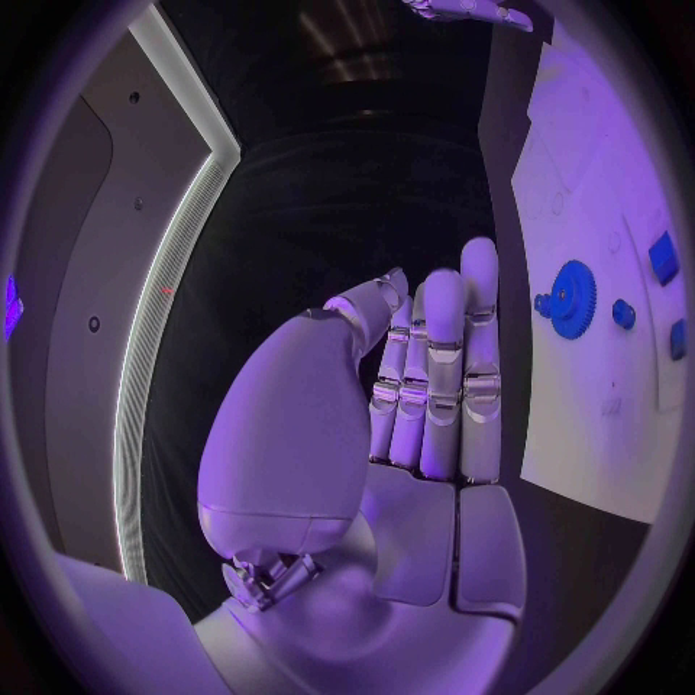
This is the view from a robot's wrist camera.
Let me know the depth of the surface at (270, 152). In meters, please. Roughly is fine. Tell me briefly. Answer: Maybe 1.04 m.
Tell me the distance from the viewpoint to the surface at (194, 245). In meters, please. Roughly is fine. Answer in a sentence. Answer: It's 1.16 m away.
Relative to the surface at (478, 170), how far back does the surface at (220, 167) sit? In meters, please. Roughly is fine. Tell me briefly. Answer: 0.53 m farther.
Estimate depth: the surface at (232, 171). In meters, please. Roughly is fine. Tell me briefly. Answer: Maybe 1.18 m.
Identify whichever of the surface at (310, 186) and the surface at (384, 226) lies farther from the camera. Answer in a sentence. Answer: That's the surface at (310, 186).
